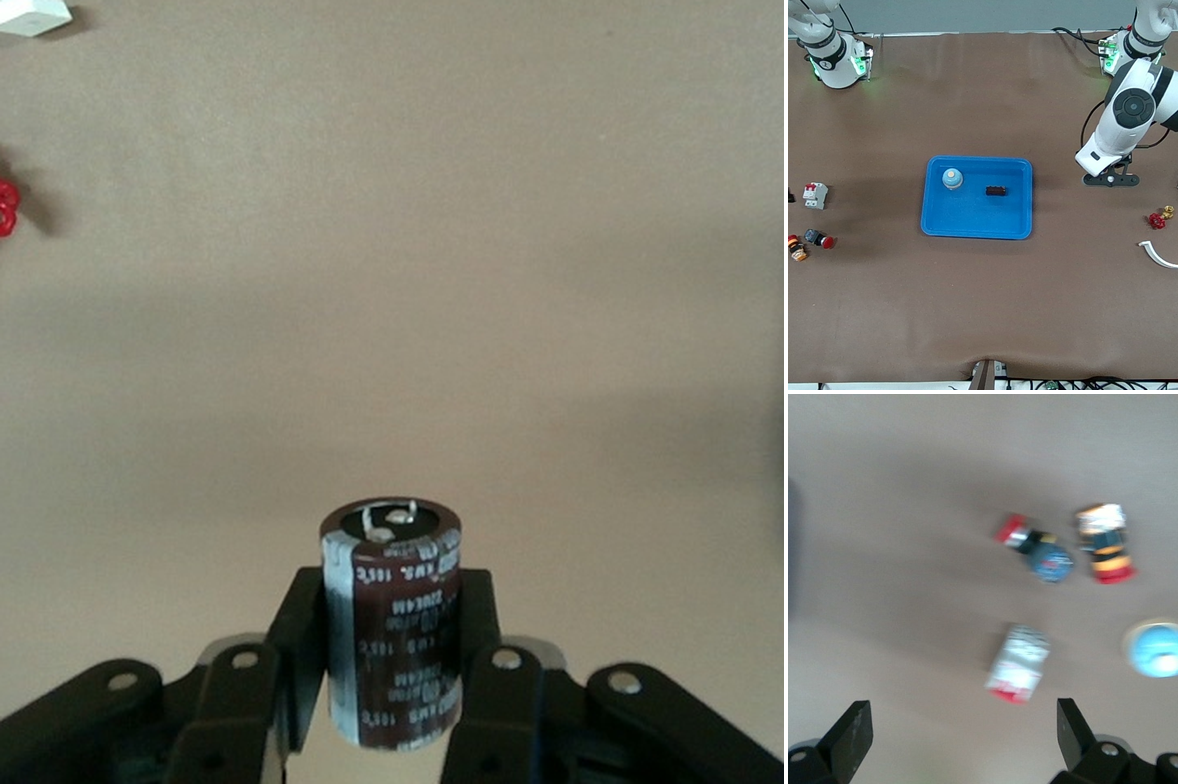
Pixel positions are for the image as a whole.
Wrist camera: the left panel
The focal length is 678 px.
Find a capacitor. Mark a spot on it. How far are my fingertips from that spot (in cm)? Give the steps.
Where the fingertips would meet: pixel (391, 630), depth ≈ 16.4 cm
Capacitor: pixel (390, 619), depth ≈ 13.4 cm
Forward = object depth − fingertip depth = 13.4 − 16.4 = -3.0 cm
Right of the fingertips ≈ 0.2 cm
Down from the fingertips ≈ -1.4 cm
Total distance = √(forward² + right² + down²) = √((-3.0)² + 0.2² + (-1.4)²) = 3.3 cm
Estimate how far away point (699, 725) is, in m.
0.098
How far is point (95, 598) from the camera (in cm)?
37.5
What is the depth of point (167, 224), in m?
0.310
